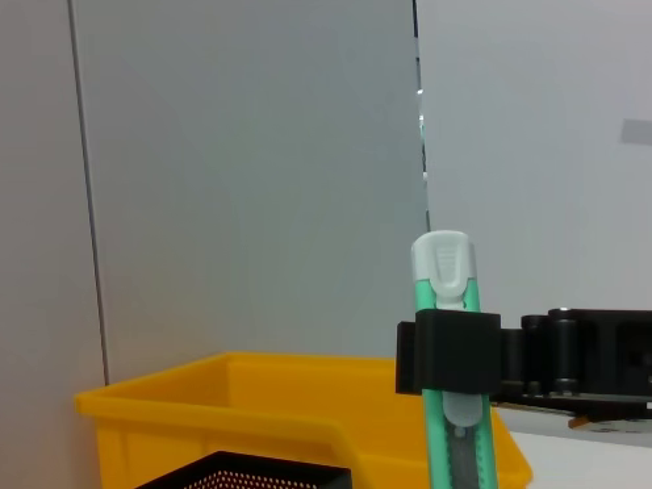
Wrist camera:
How far apart, point to point, are point (67, 216) and point (318, 292)? Report lengths in cm.

24.2 cm

Distance of point (331, 444) from the lens? Report lengths in cm.

35.4 cm

Checking: how far is point (621, 128) from my camera right now? Report lengths in cm.

69.5 cm

